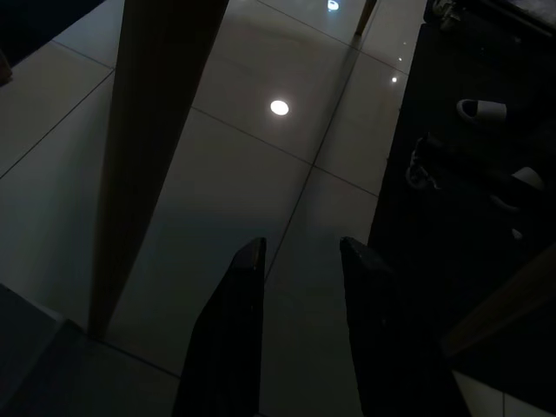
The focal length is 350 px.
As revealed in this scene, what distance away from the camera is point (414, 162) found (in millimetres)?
958

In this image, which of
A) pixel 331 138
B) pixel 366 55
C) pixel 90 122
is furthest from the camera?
pixel 366 55

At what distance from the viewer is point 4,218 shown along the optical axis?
26.27 inches

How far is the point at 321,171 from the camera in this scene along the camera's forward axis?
920 millimetres

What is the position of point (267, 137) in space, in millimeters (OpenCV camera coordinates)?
(-31, -197, 929)

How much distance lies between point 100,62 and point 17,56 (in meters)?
0.189

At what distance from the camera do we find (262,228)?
80.3cm

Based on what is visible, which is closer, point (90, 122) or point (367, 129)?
point (90, 122)

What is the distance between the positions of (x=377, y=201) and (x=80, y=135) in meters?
0.751

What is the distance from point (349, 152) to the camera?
0.975m

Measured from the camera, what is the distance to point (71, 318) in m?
0.604

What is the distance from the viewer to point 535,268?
45.7 cm

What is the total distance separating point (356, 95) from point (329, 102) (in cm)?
11.0

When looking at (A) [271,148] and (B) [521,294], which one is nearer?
(B) [521,294]

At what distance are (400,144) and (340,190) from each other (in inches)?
11.35

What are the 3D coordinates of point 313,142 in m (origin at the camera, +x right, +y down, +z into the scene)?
(0.096, -0.191, 0.959)

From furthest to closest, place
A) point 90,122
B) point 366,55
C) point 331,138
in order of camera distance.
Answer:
1. point 366,55
2. point 331,138
3. point 90,122

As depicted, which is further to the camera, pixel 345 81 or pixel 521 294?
pixel 345 81

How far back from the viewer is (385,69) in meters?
1.192

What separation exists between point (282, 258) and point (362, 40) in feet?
2.963

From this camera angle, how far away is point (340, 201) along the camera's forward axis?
2.921 ft

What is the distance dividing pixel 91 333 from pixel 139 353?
88 millimetres

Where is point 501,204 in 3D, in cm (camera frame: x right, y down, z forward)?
(66.5, -1.8, 101.7)
